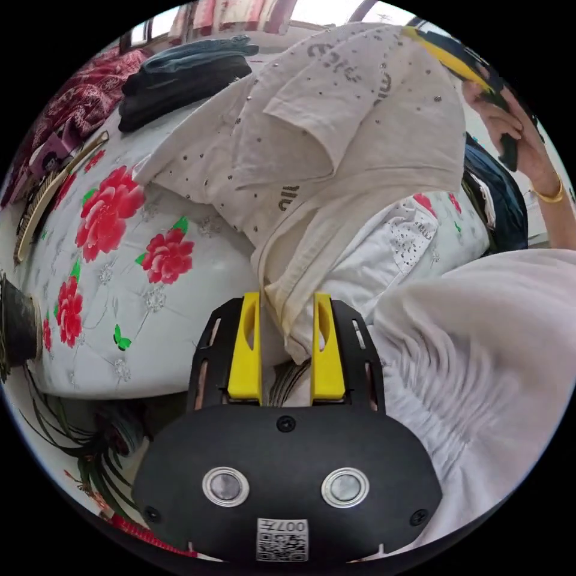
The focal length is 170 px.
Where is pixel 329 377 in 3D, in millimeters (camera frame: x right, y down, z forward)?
(17, 36, 67)

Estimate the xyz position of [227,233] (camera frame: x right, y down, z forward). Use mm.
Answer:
(-80, -77, 202)

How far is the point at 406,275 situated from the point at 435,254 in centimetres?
12.0

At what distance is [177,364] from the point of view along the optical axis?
0.550ft

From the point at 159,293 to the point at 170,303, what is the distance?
0.84 inches

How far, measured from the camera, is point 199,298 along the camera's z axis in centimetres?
18.3

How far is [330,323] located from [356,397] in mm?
42

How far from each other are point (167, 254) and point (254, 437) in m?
0.227

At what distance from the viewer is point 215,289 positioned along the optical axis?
188 millimetres

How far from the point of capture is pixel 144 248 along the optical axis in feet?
0.582

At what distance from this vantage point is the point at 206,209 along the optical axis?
7.93 inches

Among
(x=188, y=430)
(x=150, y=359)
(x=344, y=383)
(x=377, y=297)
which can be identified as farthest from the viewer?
(x=377, y=297)

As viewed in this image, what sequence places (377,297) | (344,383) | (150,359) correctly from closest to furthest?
(344,383), (150,359), (377,297)

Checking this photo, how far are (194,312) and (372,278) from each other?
23.7 cm

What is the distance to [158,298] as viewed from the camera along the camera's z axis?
172 millimetres

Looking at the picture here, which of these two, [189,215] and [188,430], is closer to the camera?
[188,430]

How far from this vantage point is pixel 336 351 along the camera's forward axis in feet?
0.254

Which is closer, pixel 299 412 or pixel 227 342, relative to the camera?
pixel 299 412

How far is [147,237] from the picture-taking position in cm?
18.0

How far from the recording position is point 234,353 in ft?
0.244

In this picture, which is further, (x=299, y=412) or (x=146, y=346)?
(x=146, y=346)

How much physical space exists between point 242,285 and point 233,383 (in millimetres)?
144

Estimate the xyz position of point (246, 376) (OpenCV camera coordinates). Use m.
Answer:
(-0.019, 0.036, 0.066)
